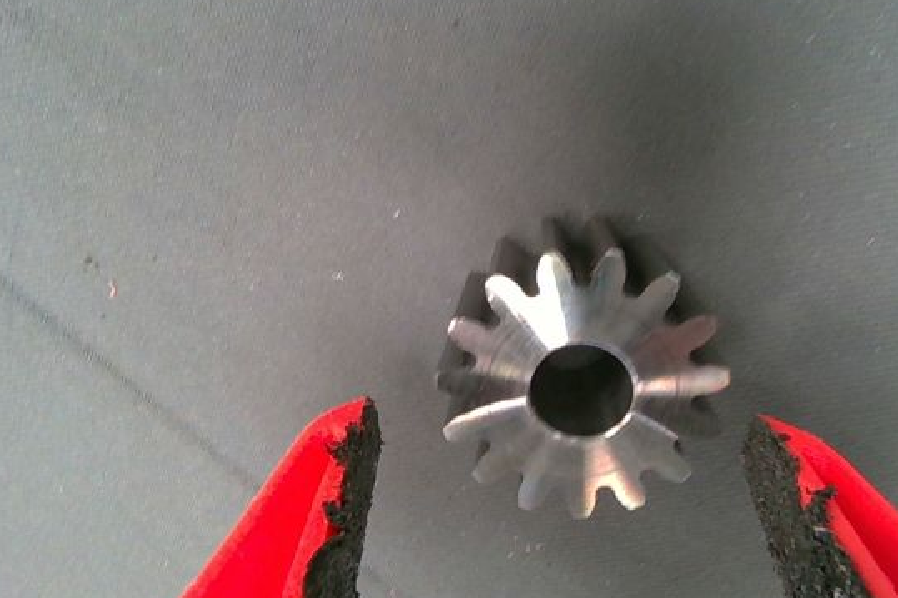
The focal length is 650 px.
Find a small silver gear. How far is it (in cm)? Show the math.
Location: (537, 377)
Edge pixels: (470, 441), (706, 317)
Span in the image = √((706 − 470)² + (441 − 317)²) = 267 px
Real span ≈ 3.9 cm
Distance from the camera = focal length × real span ÷ span in the image = 650 × 3.9 ÷ 267 = 9.5 cm
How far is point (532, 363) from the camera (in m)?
0.092
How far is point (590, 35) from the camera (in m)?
0.102
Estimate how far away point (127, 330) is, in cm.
12.0
